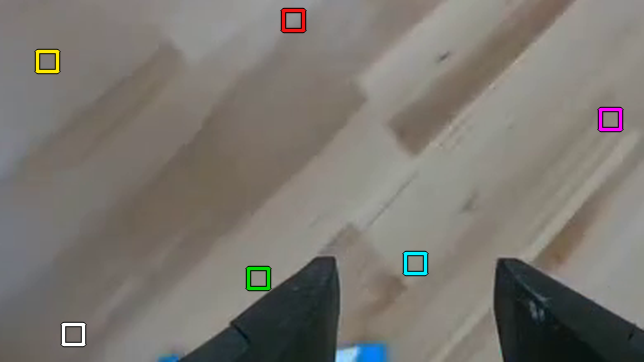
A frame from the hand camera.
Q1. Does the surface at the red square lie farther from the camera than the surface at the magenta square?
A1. Nope.

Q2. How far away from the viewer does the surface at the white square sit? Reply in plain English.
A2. It's roughly 20.2cm from the lens.

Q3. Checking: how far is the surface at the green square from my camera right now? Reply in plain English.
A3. It's roughly 22.2cm from the lens.

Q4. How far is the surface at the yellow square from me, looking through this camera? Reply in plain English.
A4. Maybe 18.9cm.

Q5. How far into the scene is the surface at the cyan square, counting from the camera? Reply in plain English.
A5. 24.5cm.

